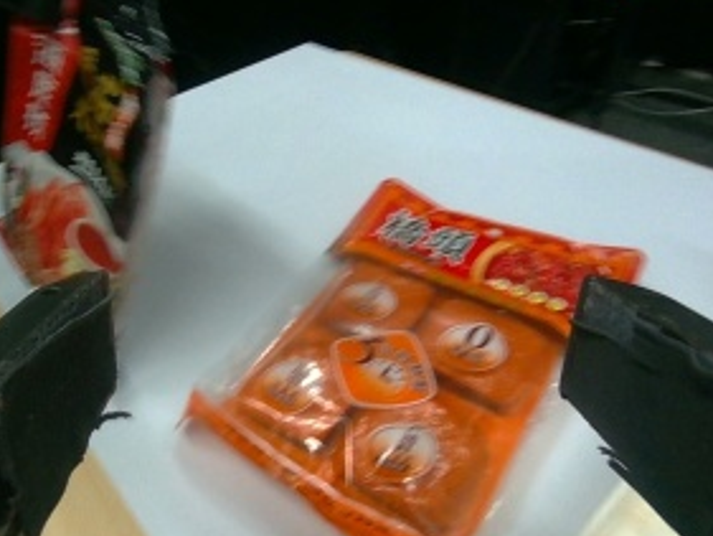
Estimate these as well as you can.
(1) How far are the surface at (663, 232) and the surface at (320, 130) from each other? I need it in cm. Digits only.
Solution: 30.5
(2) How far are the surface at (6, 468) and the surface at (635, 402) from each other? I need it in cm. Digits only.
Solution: 8.3
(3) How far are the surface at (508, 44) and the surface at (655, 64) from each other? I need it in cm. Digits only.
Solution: 85.7
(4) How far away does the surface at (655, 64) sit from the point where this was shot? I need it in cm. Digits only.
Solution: 211.7
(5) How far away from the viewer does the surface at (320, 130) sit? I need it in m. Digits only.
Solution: 0.553
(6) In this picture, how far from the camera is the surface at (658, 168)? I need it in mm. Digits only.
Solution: 492
